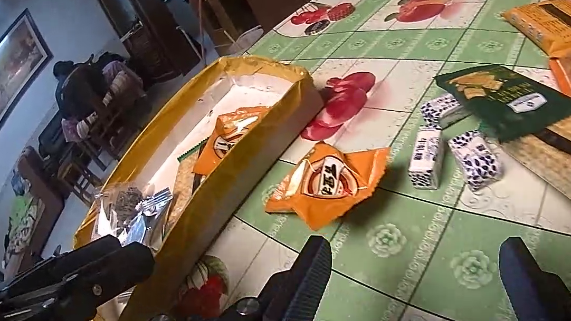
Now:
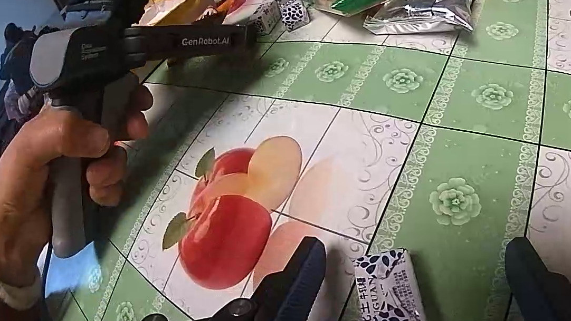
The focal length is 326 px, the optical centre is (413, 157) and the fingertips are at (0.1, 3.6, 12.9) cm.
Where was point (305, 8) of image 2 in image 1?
[495, 155]
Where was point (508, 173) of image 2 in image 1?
out of view
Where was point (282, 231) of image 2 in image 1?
out of view
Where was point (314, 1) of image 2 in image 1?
[506, 145]
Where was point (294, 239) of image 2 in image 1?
out of view
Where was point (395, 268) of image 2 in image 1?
out of view
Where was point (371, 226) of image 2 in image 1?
out of view
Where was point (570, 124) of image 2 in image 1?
out of view
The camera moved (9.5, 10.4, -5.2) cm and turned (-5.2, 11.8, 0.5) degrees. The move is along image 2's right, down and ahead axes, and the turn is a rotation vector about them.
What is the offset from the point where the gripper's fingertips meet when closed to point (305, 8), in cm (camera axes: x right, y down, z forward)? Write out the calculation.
Match in image 1: (495, 155)
Lens distortion: too large to triangulate
Estimated depth: about 23.1 cm
Right of the camera: about -8.6 cm
Down from the camera: about -11.9 cm
From the fingertips = (right, down, depth) - fingertips = (-8.6, -11.9, 23.1) - (0.1, 3.6, 12.9) = (-8.7, -15.5, 10.2) cm
Between the fingers? no
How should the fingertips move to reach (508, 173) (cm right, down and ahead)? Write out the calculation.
Match in image 1: out of view, so can't triangulate
Estimated depth: about 14.1 cm
Right of the camera = (x - centre x) * depth / focal length = (508 - 413) * 14.1 / 326 = 4.1 cm
Down from the camera = (y - centre y) * depth / focal length = (173 - 157) * 14.1 / 326 = 0.7 cm
From the fingertips = (right, down, depth) - fingertips = (4.1, 0.7, 14.1) - (0.1, 3.6, 12.9) = (4.0, -2.9, 1.2) cm
Between the fingers? no
